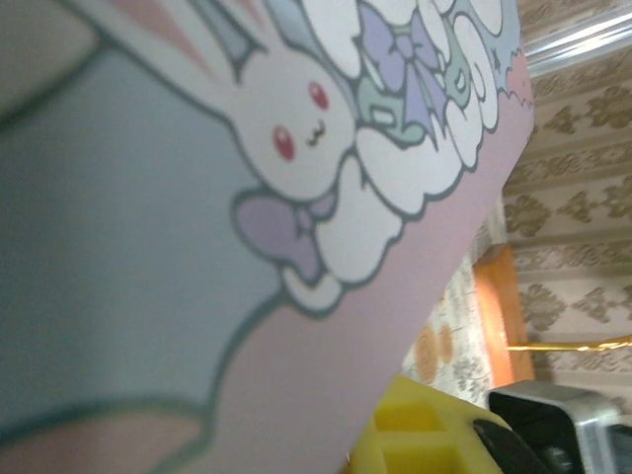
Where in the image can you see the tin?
[149,247]

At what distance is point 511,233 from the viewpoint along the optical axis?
609 millimetres

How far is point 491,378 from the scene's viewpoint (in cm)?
37.1

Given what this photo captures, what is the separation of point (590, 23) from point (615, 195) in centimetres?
26.3

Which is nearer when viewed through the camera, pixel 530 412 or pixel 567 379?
pixel 530 412

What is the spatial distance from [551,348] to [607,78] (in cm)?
43.9

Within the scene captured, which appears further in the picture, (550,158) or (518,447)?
(550,158)

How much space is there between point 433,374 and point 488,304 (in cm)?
14.8

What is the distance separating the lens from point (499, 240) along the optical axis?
19.69 inches

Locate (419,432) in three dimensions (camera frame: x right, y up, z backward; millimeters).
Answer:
(16, -31, -60)

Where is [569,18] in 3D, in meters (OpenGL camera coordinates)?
(0.373, 0.327, -0.568)

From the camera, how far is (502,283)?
38.8cm

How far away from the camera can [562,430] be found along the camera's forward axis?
0.14 meters

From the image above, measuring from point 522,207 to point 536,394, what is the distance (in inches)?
20.78

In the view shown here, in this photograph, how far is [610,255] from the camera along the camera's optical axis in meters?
0.53

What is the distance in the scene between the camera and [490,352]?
372mm

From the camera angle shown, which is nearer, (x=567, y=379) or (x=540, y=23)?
(x=567, y=379)

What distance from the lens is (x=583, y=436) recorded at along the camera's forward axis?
0.13 metres
